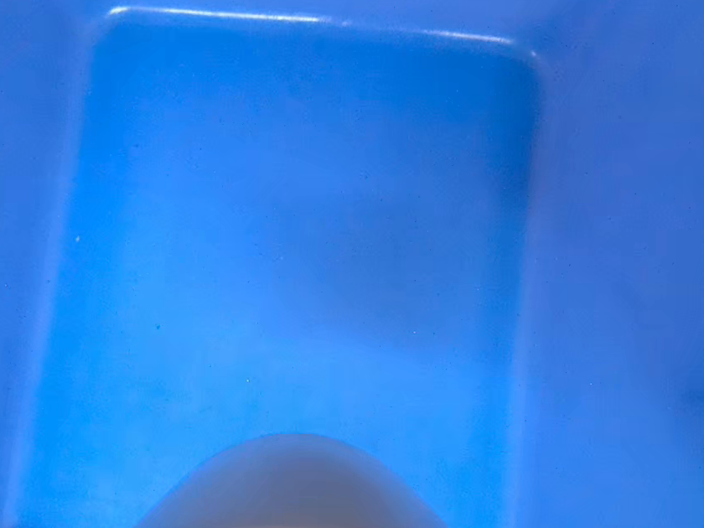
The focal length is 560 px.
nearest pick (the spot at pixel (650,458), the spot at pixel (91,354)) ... the spot at pixel (650,458)
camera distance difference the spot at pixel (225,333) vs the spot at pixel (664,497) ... 101 mm
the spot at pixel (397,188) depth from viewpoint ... 293 mm
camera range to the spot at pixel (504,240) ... 289 mm
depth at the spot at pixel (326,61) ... 306 mm
